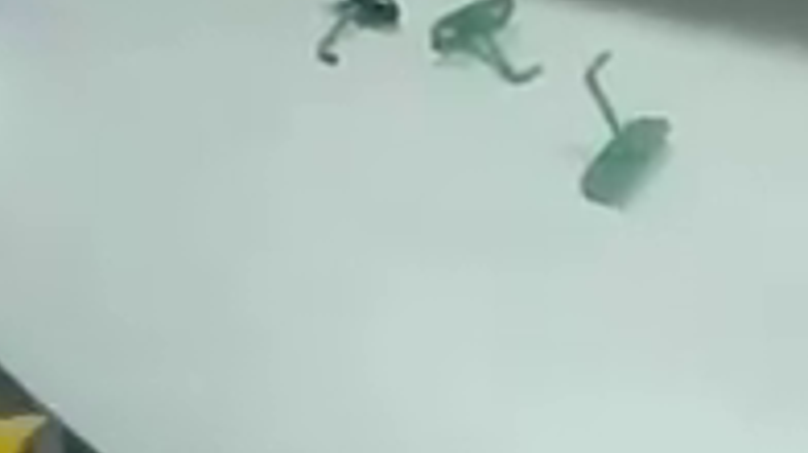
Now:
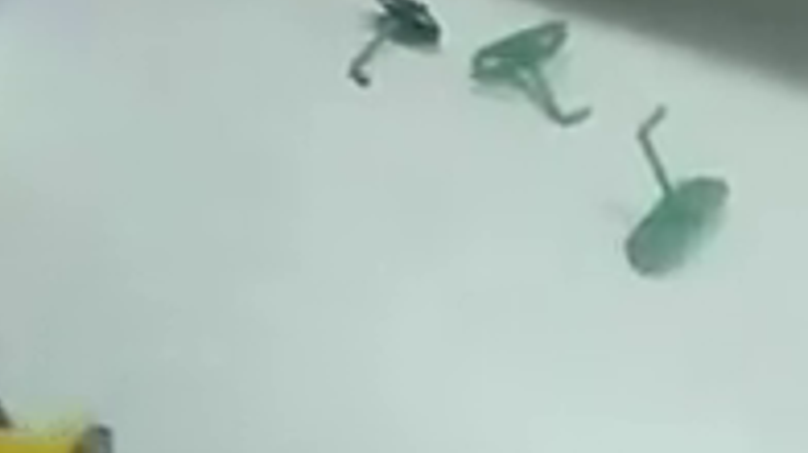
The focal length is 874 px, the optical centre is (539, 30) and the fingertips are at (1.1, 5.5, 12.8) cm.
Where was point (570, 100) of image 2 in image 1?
[522, 61]
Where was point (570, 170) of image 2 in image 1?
[525, 122]
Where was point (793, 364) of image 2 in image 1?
[741, 273]
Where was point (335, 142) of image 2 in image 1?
[303, 119]
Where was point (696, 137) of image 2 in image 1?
[638, 82]
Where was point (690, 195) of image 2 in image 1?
[636, 134]
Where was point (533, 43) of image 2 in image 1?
[485, 13]
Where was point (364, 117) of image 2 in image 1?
[331, 93]
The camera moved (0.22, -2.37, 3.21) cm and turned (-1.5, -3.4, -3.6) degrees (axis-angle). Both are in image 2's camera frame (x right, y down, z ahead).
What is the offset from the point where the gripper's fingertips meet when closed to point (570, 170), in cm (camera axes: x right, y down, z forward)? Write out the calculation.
Same point in image 1: (525, 122)
Lens distortion: small
Without the rotation = (525, 122) rotated by (1.5, 3.4, 3.6) degrees = (572, 100)
Shift in y = 100 − 170 = -70 px
Pixels from centre = 100 − 30 = 70 px
Depth = (focal length × move down − pixels from centre × move ahead) ÷ shift = (874 × (-2.37) − 70 × 3.21) ÷ (-70) = (-2071.38 − 224.7) ÷ (-70) = -2296.08 ÷ (-70) = 32.8 cm
Right of the camera = (x − centre x) × depth ÷ focal length = (570 − 539) × 32.8 ÷ 874 = 1.2 cm
Down from the camera = (y − centre y) × depth ÷ focal length = (170 − 30) × 32.8 ÷ 874 = 5.3 cm
Offset = (right, down, depth) − fingertips = (1.2, 5.3, 32.8) − (1.1, 5.5, 12.8) = (0.1, -0.2, 20.0) cm
Between the fingers? no
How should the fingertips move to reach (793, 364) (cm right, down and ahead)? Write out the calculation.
Same point in image 1: (741, 273)
Lens distortion: too large to triangulate
Depth ≈ 25.5 cm
Right of the camera ≈ 8.1 cm
Down from the camera ≈ 10.6 cm
Offset = (right, down, depth) − fingertips = (8.1, 10.6, 25.5) − (1.1, 5.5, 12.8) = (7.0, 5.1, 12.7) cm
Between the fingers? no
